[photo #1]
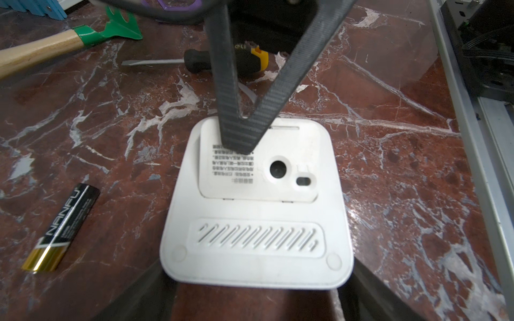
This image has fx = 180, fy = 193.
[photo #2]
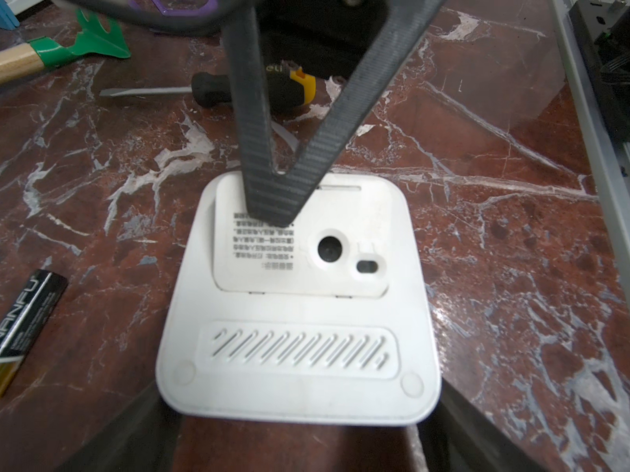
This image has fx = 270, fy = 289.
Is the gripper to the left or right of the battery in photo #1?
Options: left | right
right

